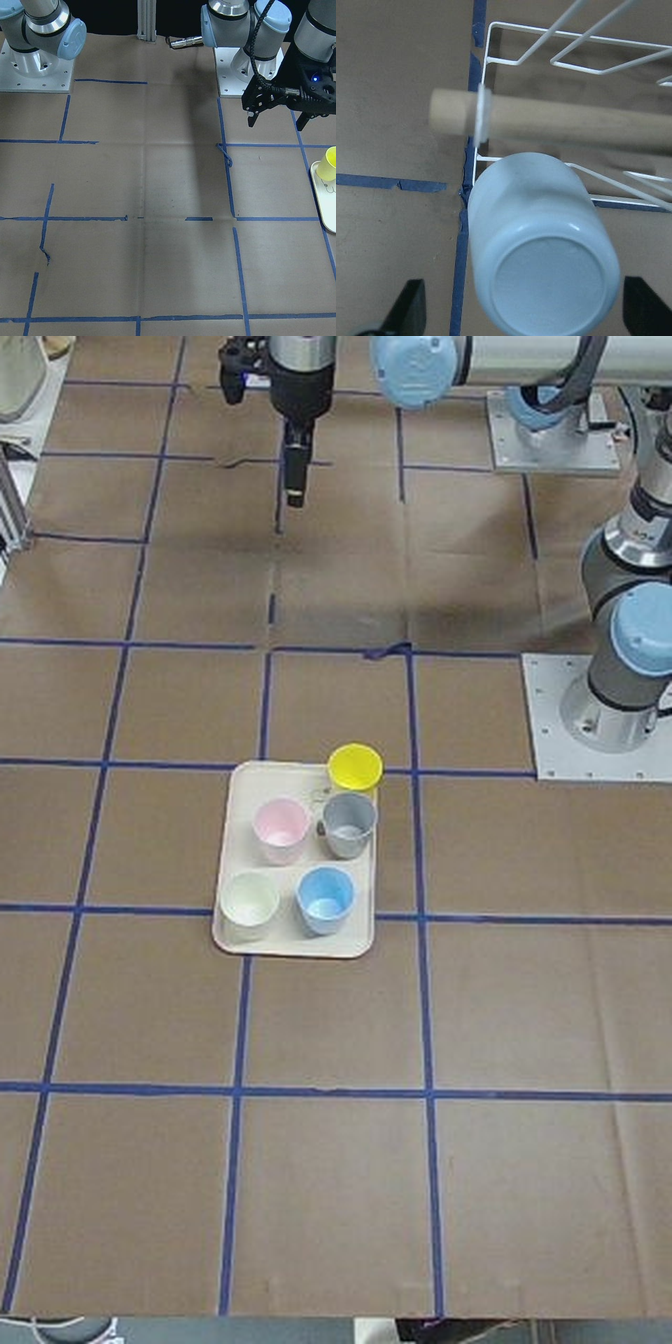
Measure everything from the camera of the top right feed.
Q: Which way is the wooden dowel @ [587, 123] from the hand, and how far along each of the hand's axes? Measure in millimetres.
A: right: 15 mm, up: 78 mm, back: 56 mm
